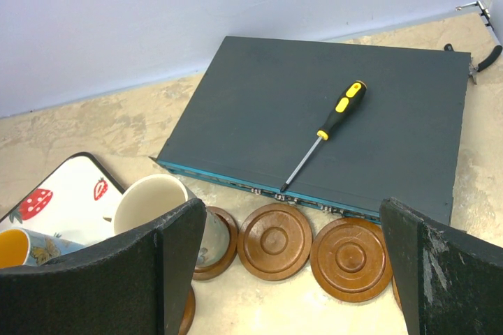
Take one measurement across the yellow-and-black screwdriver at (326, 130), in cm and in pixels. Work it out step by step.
Real size ≈ 19.8 cm
Opposite edges: (280, 192), (363, 82)
Size in the image = √((363 - 280)² + (192 - 82)²) = 138 px
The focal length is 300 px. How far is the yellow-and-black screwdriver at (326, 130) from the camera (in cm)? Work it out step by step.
Distance from the camera = focal length · real size / size in the image = 300 · 19.8 / 138 = 43.0 cm
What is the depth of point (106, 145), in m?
0.59
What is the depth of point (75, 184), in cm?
56.0
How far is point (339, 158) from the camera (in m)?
0.43
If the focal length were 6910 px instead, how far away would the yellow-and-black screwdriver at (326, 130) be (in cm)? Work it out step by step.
Distance from the camera = focal length · real size / size in the image = 6910 · 19.8 / 138 = 991.4 cm
